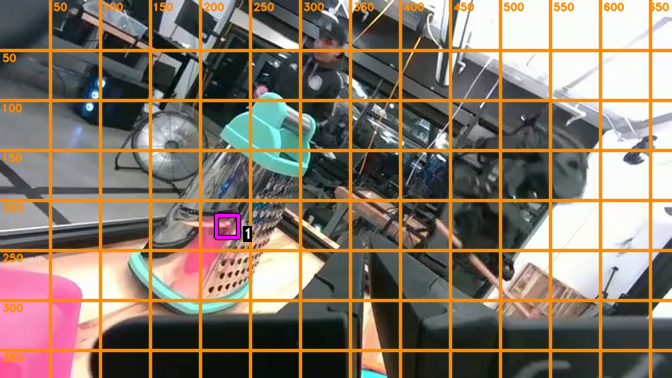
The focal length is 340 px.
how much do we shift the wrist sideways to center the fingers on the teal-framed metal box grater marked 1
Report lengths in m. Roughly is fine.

Left: 0.13m.

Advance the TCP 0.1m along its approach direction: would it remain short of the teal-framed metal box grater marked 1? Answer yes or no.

Yes.

